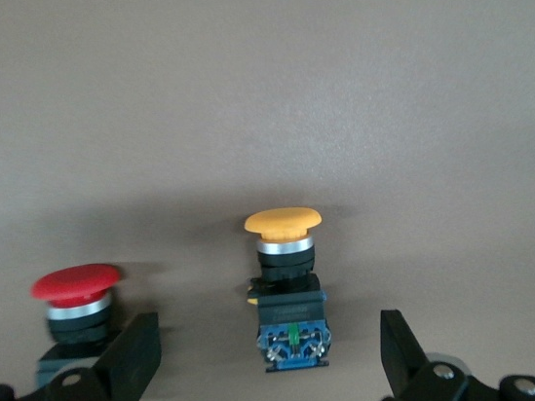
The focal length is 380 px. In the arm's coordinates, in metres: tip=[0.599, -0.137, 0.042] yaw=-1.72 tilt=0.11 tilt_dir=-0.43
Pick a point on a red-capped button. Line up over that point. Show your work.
Red-capped button: pixel (76, 286)
Where the gripper would land: (271, 298)
Error right in the picture ≈ -0.097 m
Error up in the picture ≈ 0.008 m
Picture right, in the arm's axes = (cos(yaw), sin(yaw)) = (cos(-1.72), sin(-1.72)) = (-0.149, -0.989)
Picture up, in the arm's axes = (-sin(yaw), cos(yaw)) = (0.989, -0.149)
Move = error right · picture right + error up · picture up = -0.097 · (-0.149, -0.989) + 0.008 · (0.989, -0.149) = (0.022, 0.095) m
Target = tip + move = (0.599, -0.137) + (0.022, 0.095) = (0.621, -0.042) m
Length of the move = √(0.022² + 0.095²) = 0.098 m
Lined up to begin with (within 0.02 m)? 0.098 ≥ 0.02, so no
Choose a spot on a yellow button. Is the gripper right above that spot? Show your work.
Yellow button: pixel (285, 224)
Where the gripper would land: (271, 298)
Error right in the picture ≈ 0.008 m
Error up in the picture ≈ 0.038 m
Picture right, in the arm's axes = (cos(yaw), sin(yaw)) = (cos(-1.72), sin(-1.72)) = (-0.149, -0.989)
Picture up, in the arm's axes = (-sin(yaw), cos(yaw)) = (0.989, -0.149)
Move = error right · picture right + error up · picture up = 0.008 · (-0.149, -0.989) + 0.038 · (0.989, -0.149) = (0.036, -0.014) m
Target = tip + move = (0.599, -0.137) + (0.036, -0.014) = (0.635, -0.151) m
Length of the move = √(0.036² + (-0.014)²) = 0.039 m
Lined up (within 0.02 m)? 0.039 ≥ 0.02, so no
